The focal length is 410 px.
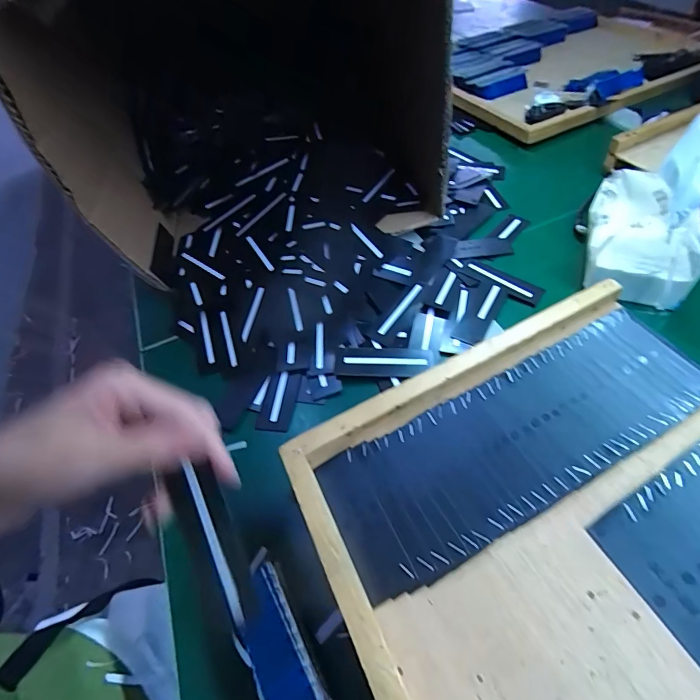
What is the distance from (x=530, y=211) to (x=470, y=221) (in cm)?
8.9

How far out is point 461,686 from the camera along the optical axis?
0.204 meters

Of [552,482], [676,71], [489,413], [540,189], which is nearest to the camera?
[552,482]

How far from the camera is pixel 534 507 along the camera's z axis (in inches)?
9.51

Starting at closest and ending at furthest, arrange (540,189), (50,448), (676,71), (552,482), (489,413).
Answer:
(50,448), (552,482), (489,413), (540,189), (676,71)

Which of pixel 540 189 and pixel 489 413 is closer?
pixel 489 413

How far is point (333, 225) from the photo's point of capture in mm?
468

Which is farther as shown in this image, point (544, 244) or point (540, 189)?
point (540, 189)

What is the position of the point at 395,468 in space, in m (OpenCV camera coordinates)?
(0.031, 0.078, 0.269)

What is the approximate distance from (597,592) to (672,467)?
0.309 ft

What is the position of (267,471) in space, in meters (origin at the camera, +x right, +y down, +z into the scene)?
(-0.066, 0.099, 0.344)

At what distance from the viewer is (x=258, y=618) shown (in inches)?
9.92

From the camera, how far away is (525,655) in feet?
0.673

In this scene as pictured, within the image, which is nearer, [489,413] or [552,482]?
[552,482]

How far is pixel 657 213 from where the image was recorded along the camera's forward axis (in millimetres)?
372

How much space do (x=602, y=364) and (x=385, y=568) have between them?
213mm

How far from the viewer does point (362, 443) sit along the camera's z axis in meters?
0.285

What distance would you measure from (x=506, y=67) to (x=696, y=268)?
624 mm

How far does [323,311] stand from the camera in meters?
0.414

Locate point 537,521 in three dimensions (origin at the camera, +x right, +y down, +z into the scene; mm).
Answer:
(114, 103, 240)

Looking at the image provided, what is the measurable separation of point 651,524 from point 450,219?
39.4cm

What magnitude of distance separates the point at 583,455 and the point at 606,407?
45 millimetres

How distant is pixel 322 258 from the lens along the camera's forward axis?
45.0cm
